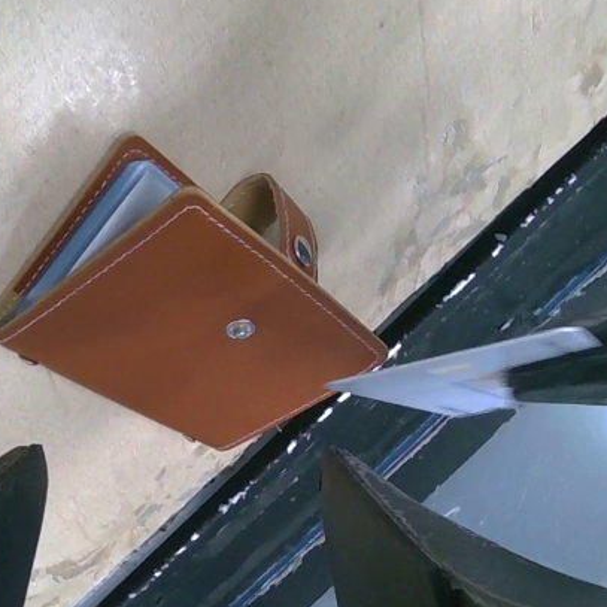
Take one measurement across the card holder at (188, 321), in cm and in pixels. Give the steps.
Real span ~ 8.9 cm
Edge pixels: (147, 417), (263, 175)
Span in pixels = sqrt((263 - 147)**2 + (417 - 175)**2) = 268 px
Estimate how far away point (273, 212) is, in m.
0.197
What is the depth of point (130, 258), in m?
0.161
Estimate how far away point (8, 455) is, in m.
0.132
